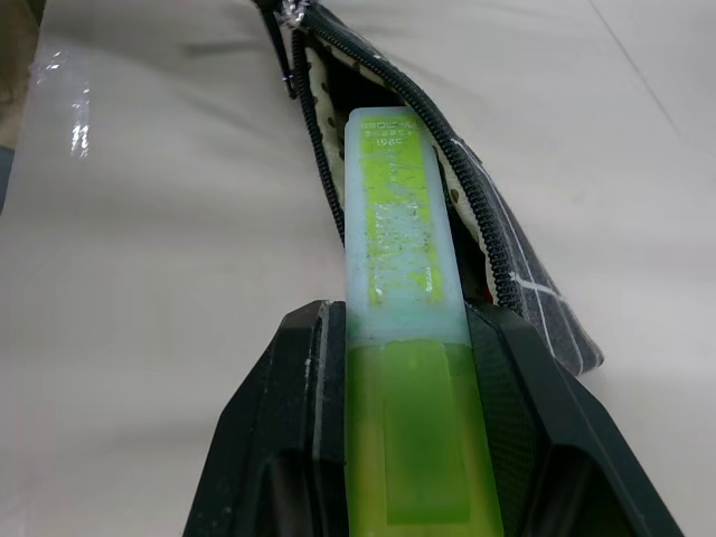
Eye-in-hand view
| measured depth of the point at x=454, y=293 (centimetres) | 9 |
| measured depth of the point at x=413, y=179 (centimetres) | 11 |
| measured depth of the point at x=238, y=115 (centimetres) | 24 |
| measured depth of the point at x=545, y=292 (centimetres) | 13 |
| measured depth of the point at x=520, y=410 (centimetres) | 6 |
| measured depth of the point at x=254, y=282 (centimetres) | 19 |
